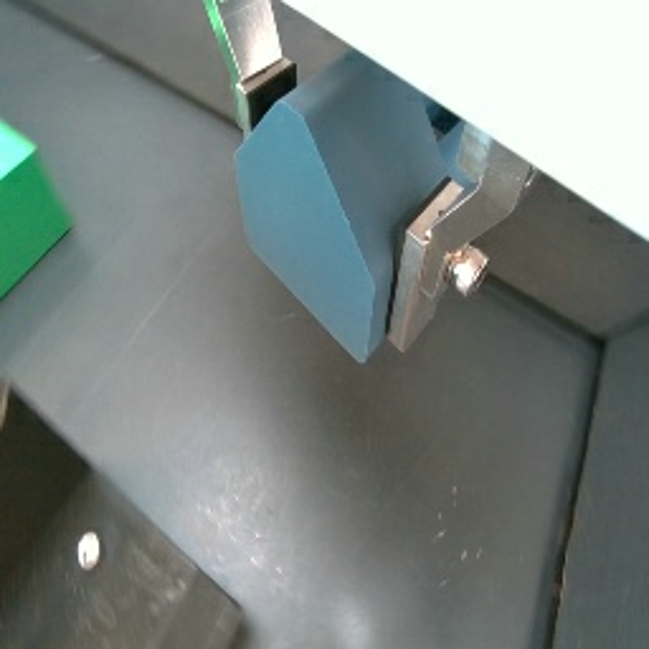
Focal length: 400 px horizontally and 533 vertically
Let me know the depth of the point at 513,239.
25.2 centimeters

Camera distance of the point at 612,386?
22.1 centimeters

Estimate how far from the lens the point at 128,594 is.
17.8 centimeters

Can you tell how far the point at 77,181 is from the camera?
29.8 centimeters

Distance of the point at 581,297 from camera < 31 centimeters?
Yes

